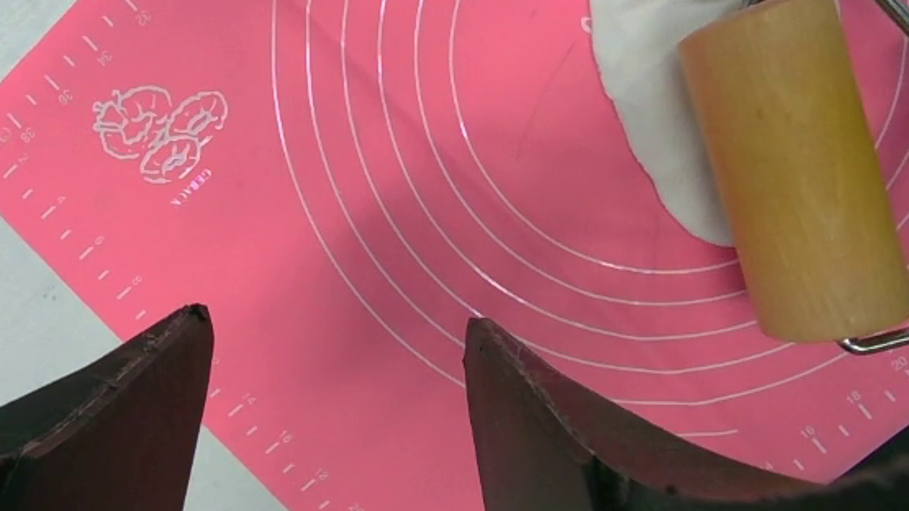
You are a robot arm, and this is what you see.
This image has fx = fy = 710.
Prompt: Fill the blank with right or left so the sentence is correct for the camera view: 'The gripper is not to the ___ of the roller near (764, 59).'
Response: Right.

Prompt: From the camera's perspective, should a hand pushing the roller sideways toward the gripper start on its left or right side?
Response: Right.

